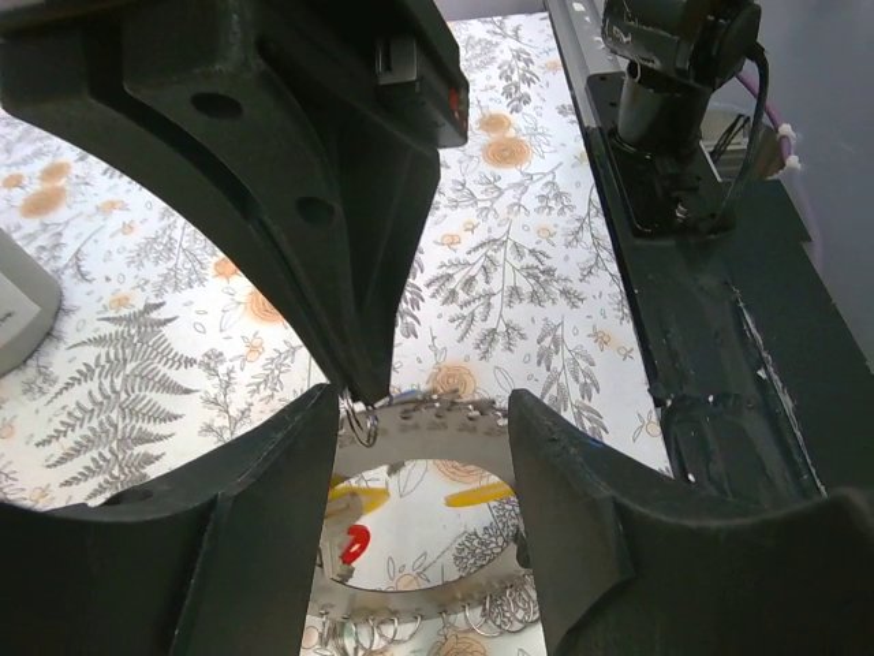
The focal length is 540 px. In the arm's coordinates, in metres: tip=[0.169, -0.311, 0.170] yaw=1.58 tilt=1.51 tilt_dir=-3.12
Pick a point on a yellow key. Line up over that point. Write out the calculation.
Yellow key: pixel (489, 492)
Going straight down, the gripper lands at: (434, 456)
Gap right in the picture ~ 0.019 m
Gap up in the picture ~ 0.027 m (measured parallel to the ground, though from here the point appears below the landing spot)
Picture right, in the arm's axes = (cos(yaw), sin(yaw)) = (cos(1.58), sin(1.58)) = (-0.009, 1.000)
Picture up, in the arm's axes = (-sin(yaw), cos(yaw)) = (-1.000, -0.009)
Move = gap right * picture right + gap up * picture up = 0.019 * (-0.009, 1.000) + 0.027 * (-1.000, -0.009) = (-0.027, 0.019) m
Target = tip + move = (0.169, -0.311) + (-0.027, 0.019) = (0.142, -0.292) m
Distance to move = sqrt((-0.027)**2 + 0.019**2) = 0.033 m
Already lined up (within 0.02 m)? 0.033 >= 0.02, so no
